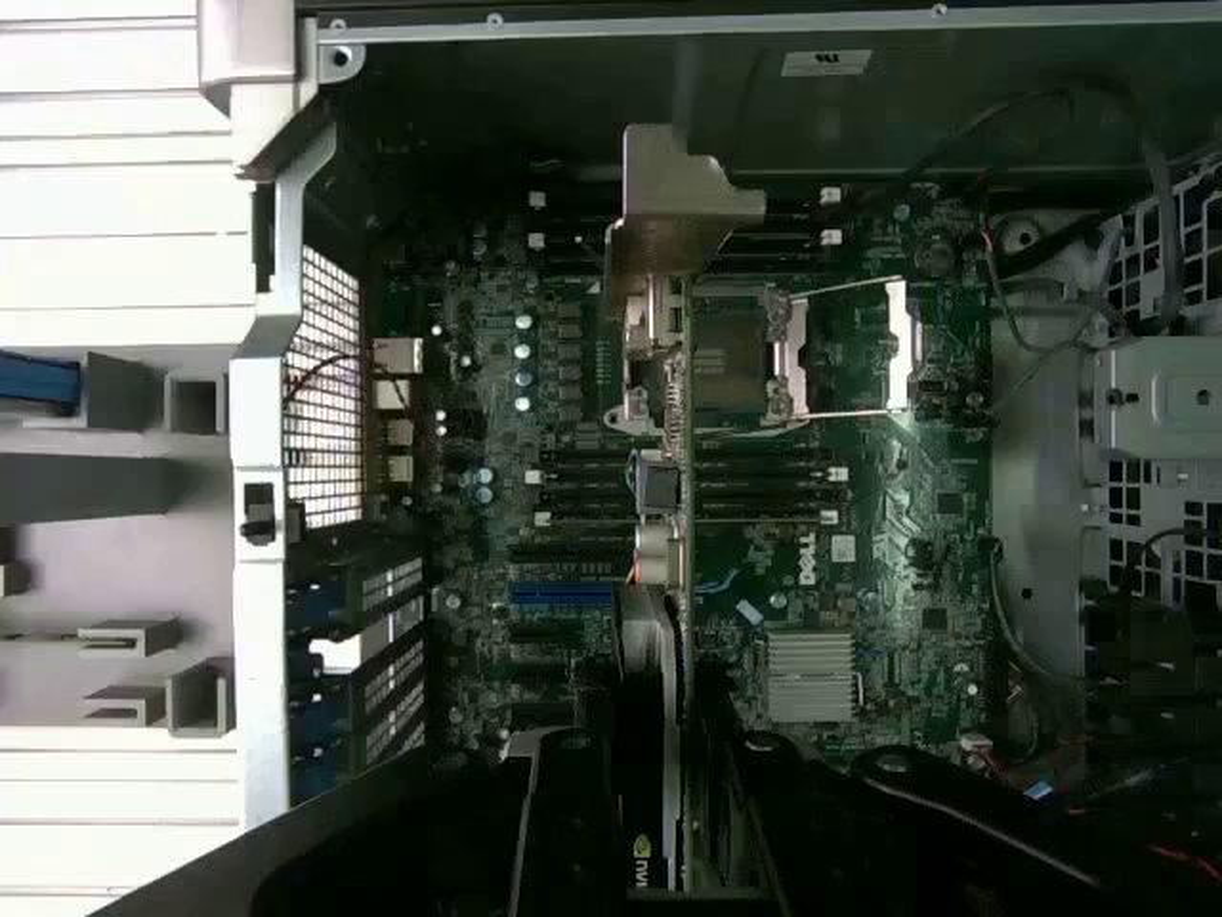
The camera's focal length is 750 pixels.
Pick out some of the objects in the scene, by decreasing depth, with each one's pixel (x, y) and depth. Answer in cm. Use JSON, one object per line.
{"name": "green computer motherboard", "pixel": [869, 516], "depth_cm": 37.7}
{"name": "silver heatsink", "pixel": [812, 679], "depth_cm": 37.3}
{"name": "grey plastic panel", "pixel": [1142, 495], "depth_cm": 35.6}

